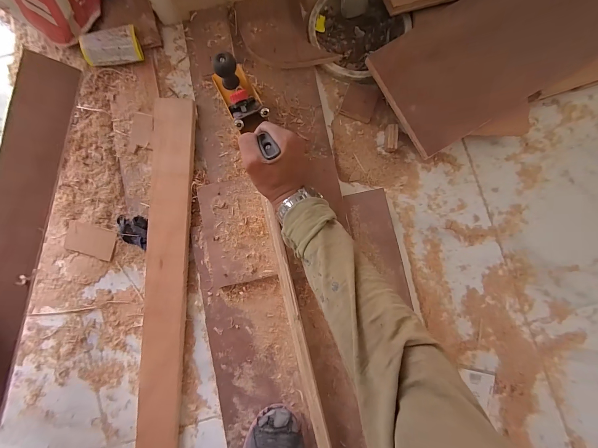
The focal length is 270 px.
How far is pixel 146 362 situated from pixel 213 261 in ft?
0.725

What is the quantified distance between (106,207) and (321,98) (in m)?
0.480

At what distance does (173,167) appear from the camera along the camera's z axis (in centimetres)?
49.1

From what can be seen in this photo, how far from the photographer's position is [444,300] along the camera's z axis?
1.657 feet

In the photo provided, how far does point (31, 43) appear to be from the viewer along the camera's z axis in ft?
1.813

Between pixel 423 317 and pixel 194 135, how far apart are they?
55.6 centimetres

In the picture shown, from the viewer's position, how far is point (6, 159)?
0.382 meters

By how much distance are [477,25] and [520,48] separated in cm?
8.6

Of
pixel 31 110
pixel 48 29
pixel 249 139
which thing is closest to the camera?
pixel 249 139

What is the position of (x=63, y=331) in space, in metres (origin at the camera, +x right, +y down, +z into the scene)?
(-0.456, 0.208, 0.515)

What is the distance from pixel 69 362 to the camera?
509 mm

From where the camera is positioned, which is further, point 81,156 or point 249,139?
point 81,156

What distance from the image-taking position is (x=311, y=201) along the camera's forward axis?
1.094 ft

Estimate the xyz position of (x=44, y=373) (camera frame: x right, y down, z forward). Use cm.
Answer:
(-49.2, 29.0, 51.3)

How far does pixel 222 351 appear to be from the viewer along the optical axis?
1.579 ft

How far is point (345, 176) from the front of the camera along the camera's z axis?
51.9cm

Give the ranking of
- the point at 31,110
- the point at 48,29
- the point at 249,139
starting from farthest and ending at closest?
the point at 48,29 → the point at 31,110 → the point at 249,139

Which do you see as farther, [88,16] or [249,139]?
[88,16]

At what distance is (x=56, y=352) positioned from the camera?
1.689ft

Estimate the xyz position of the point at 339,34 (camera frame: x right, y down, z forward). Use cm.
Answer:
(8.3, -38.6, 53.9)

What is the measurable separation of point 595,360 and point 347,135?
2.035ft

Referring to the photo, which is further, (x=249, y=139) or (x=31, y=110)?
(x=31, y=110)

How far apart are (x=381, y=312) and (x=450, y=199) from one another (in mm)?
367
